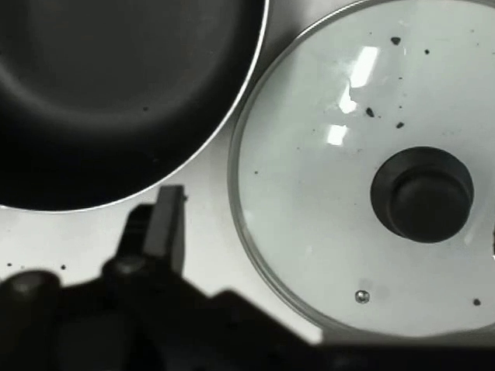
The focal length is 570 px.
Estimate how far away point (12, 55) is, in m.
0.41
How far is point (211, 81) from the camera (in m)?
0.39
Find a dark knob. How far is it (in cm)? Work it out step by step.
Pixel: (421, 185)
Edges: (373, 181), (471, 206)
Apparent size = √((471 − 373)² + (206 − 181)²) = 101 px
Real size ≈ 5.9 cm
Depth = focal length × real size ÷ apparent size = 570 × 5.9 ÷ 101 = 33.3 cm
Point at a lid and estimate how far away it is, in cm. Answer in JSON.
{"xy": [428, 103], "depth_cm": 37.2}
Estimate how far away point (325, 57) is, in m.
0.38
